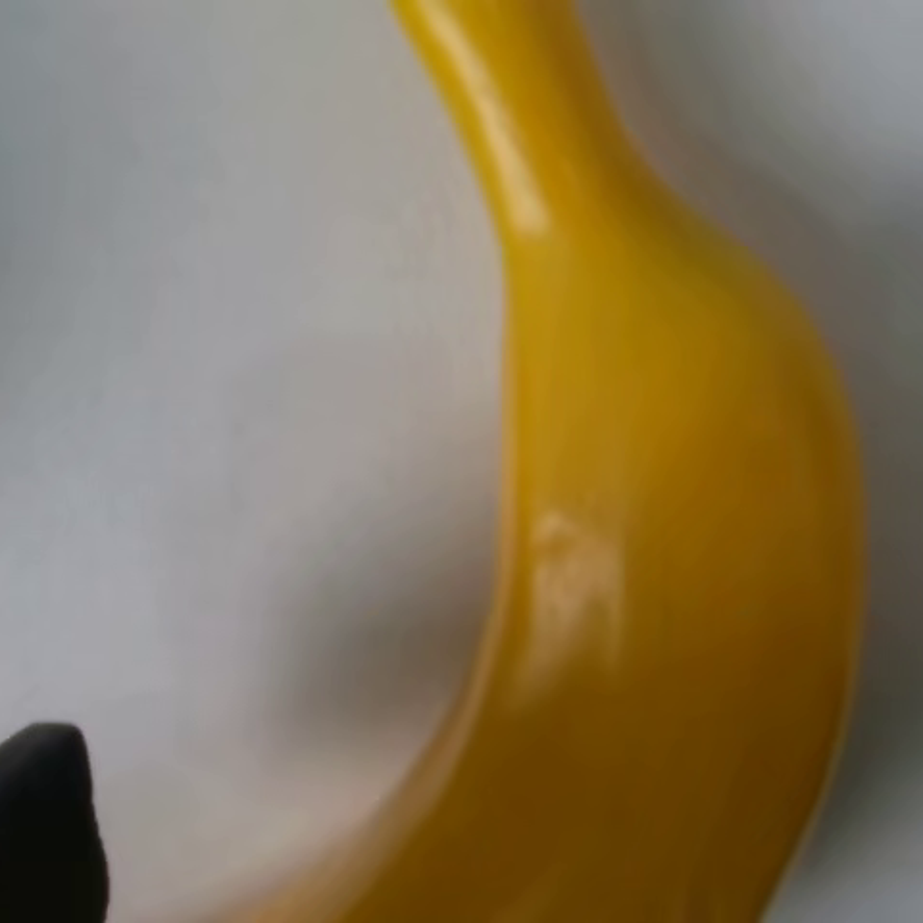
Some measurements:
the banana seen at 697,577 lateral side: right
